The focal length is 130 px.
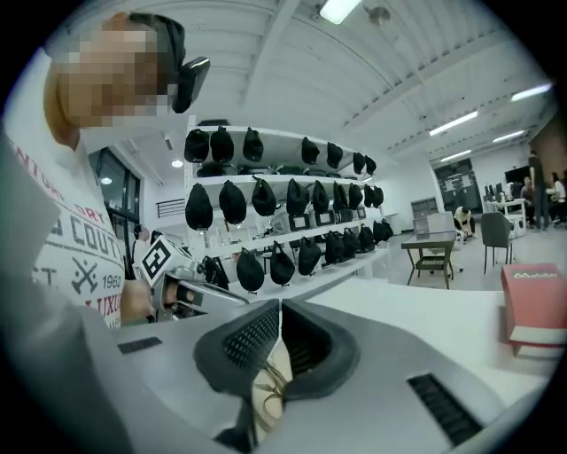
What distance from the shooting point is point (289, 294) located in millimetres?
829

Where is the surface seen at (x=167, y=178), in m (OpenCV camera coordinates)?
(-4.974, -2.204, 4.474)

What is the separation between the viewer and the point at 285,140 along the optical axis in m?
1.024

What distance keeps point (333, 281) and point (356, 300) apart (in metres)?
0.639

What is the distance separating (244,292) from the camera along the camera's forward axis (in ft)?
2.979

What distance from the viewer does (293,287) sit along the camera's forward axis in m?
0.876

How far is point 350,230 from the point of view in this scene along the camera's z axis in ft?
3.538

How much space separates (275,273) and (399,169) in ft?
17.002

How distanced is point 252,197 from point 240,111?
1463 millimetres

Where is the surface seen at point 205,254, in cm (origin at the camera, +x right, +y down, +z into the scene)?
(-42.1, 13.3, 65.0)

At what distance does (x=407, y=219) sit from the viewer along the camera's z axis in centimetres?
336.6

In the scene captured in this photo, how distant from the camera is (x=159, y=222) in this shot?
4577mm

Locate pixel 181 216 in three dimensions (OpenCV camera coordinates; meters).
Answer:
(-4.513, -0.581, 5.035)

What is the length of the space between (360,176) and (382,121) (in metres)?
1.779

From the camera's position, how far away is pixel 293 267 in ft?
2.634

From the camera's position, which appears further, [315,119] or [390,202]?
[390,202]

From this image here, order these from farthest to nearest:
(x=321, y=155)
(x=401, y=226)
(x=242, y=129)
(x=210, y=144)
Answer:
(x=401, y=226) → (x=321, y=155) → (x=242, y=129) → (x=210, y=144)

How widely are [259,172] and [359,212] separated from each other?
1263 millimetres

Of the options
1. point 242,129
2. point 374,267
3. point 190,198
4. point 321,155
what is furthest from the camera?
point 374,267

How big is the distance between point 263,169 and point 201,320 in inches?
44.82

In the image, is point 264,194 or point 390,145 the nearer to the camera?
point 264,194

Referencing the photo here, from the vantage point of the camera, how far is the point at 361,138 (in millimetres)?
2461

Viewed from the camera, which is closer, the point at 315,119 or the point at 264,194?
the point at 264,194
